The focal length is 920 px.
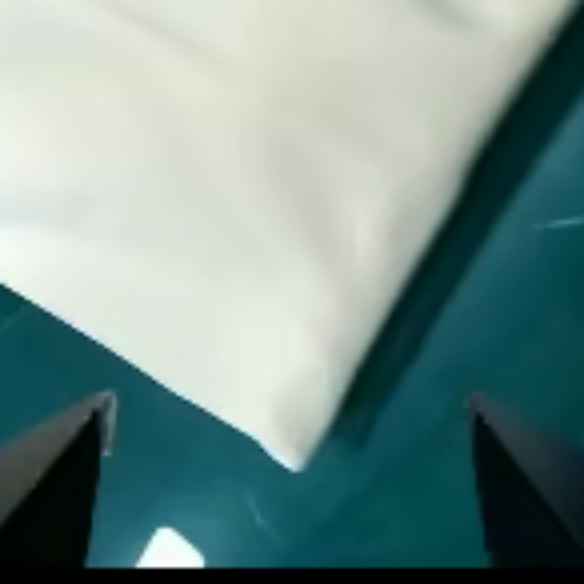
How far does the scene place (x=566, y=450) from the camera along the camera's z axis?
5.47 inches

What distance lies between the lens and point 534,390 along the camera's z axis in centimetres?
25.4

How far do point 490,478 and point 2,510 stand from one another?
78 millimetres

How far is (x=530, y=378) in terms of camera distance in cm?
25.4

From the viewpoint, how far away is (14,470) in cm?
13.2

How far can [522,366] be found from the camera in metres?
0.25

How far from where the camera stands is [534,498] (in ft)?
0.44

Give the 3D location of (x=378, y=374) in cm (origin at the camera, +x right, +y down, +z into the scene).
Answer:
(2.6, 2.5, 27.6)

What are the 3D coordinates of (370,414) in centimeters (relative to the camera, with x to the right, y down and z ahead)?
(2.4, 3.7, 28.1)

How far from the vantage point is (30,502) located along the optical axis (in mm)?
129

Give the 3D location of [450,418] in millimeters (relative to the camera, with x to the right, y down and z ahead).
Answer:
(45, 36, 269)

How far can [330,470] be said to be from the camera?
293 millimetres

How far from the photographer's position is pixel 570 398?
0.817 ft
